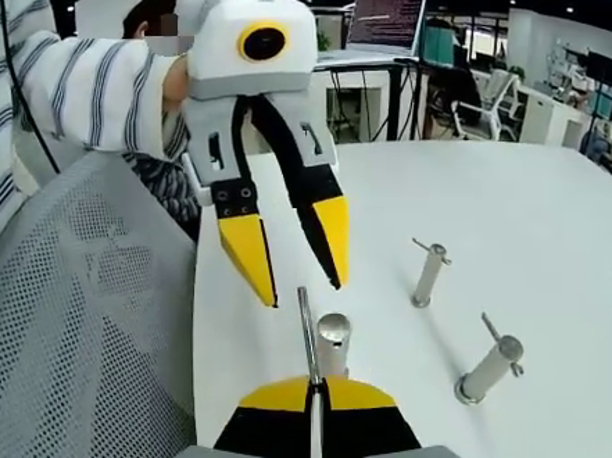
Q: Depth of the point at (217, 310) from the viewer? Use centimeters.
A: 24.9 cm
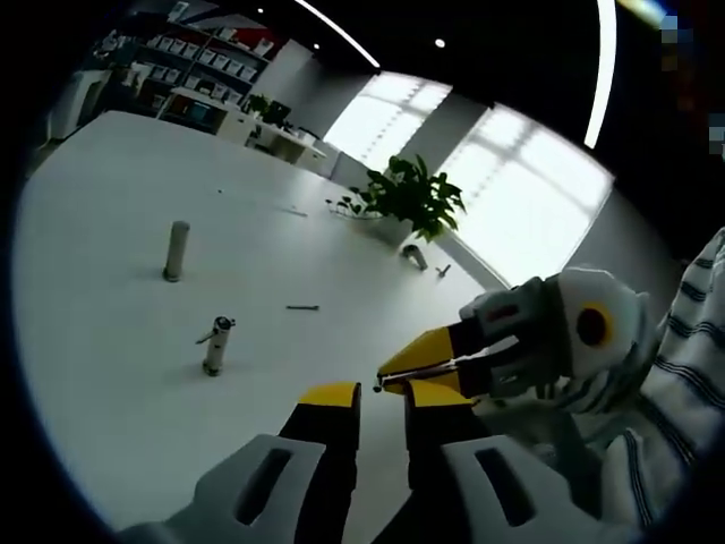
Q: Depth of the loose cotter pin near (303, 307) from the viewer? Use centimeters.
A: 31.4 cm
